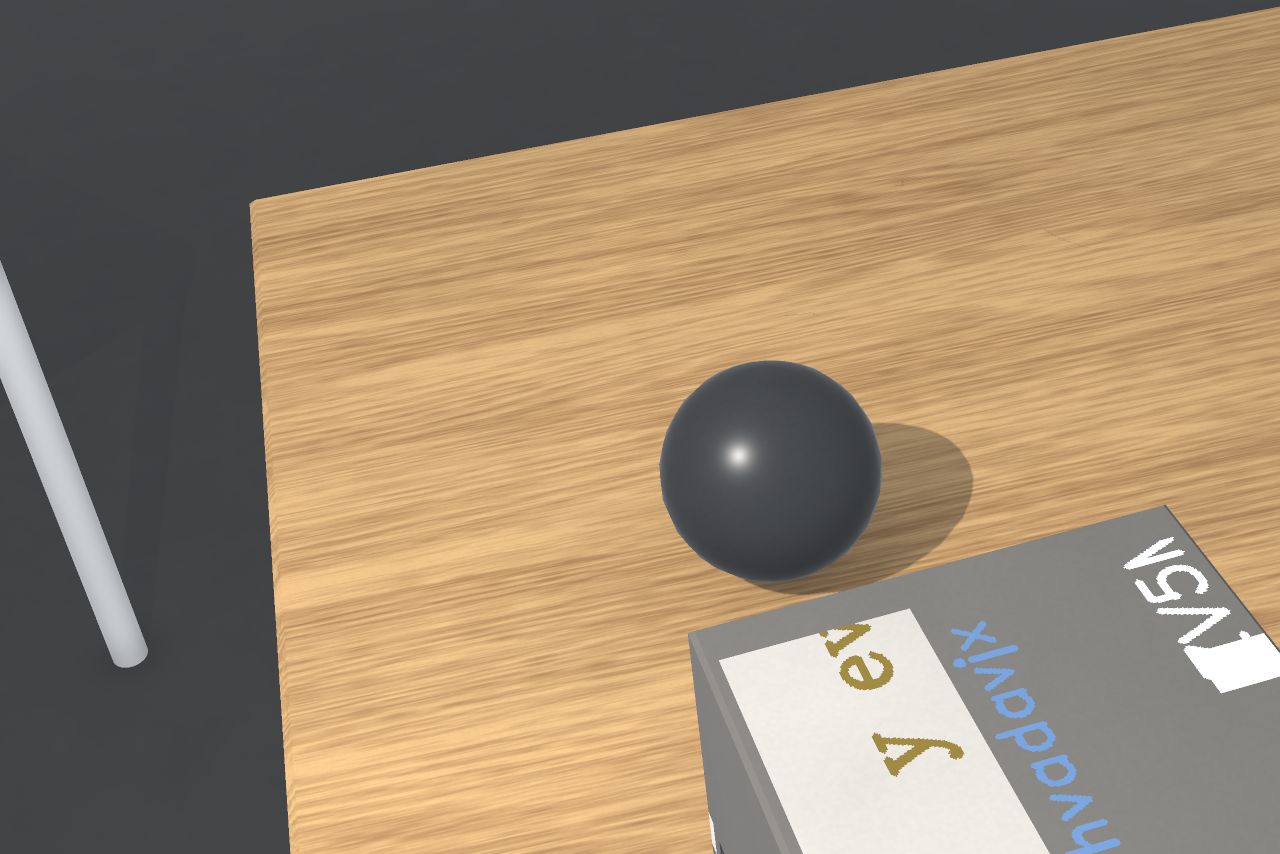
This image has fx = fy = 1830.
1. To pick up the ball, how wide is it across? I need it in mm. Roughly is fine. Say it as you would aloud.
Forty-two millimetres.
2. For this image, determine the depth of the ball. I need it in mm. Roughly is fine. Say it as you would aloud.
Three hundred thirty-three millimetres.
